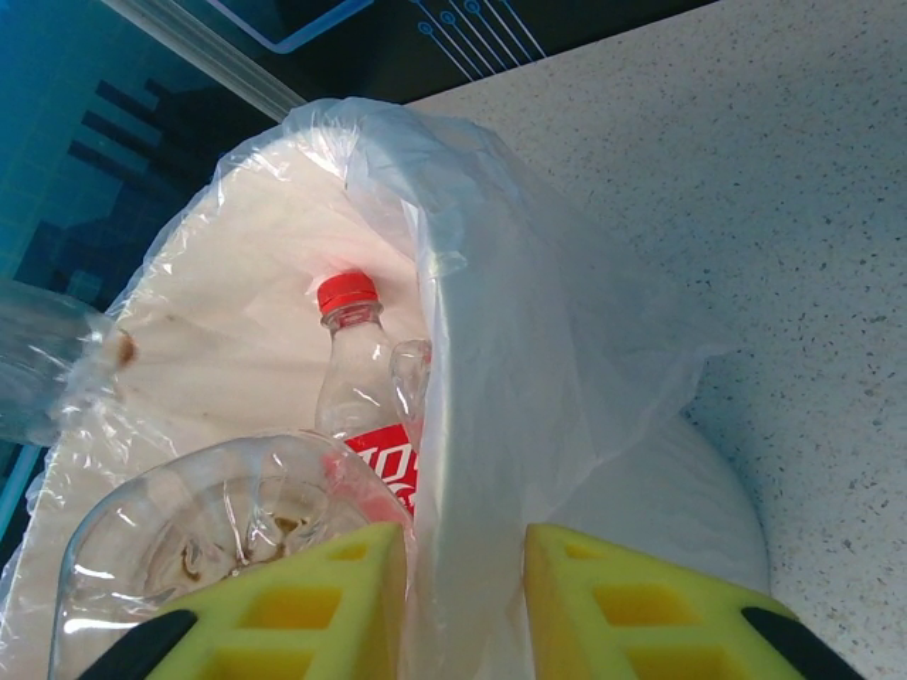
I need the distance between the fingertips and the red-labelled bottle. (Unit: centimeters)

18.1 cm

